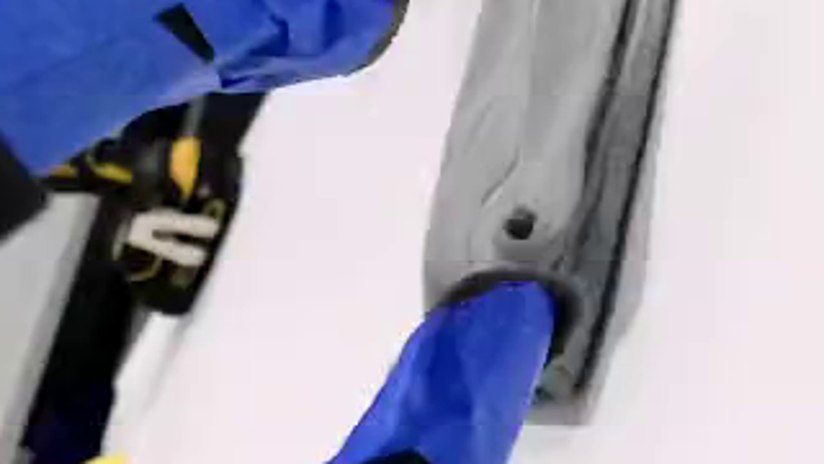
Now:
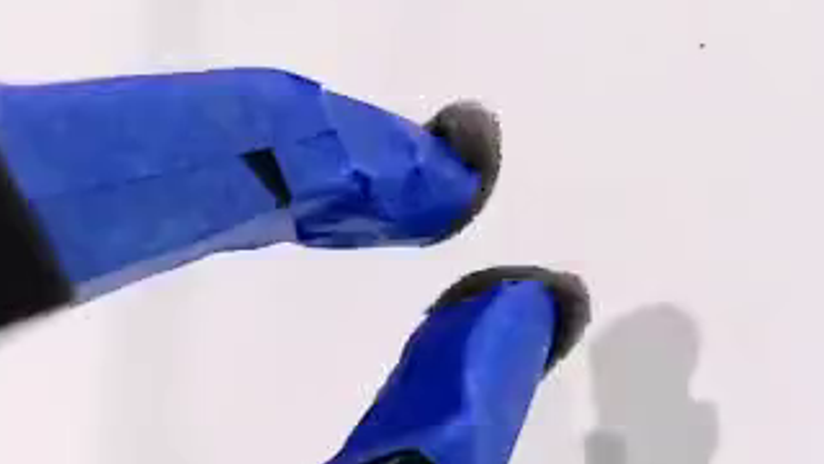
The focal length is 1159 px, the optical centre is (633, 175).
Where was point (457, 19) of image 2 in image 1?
[763, 197]
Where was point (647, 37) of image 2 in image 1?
out of view
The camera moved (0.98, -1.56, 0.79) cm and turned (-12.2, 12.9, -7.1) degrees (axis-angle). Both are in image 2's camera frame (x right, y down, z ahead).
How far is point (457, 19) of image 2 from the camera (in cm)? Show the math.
Same point in image 1: (763, 197)
Lens distortion: small
Corrected for the turn = (763, 197) rotated by (12.2, -12.9, 7.1) degrees = (512, -53)
Parallax in y = -53 - 19 = -72 px
Pixels from centre = -53 - 175 = -228 px
Depth = (focal length * move down - pixels from centre * move ahead) / parallax = (1159 * (-1.56) - (-228) * 0.79) / (-72) = (-1808.04 - (-180.12)) / (-72) = -1627.92 / (-72) = 22.6 cm
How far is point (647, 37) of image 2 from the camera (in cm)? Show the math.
Same point in image 1: out of view, so can't triangulate
Depth by eye: about 18.6 cm
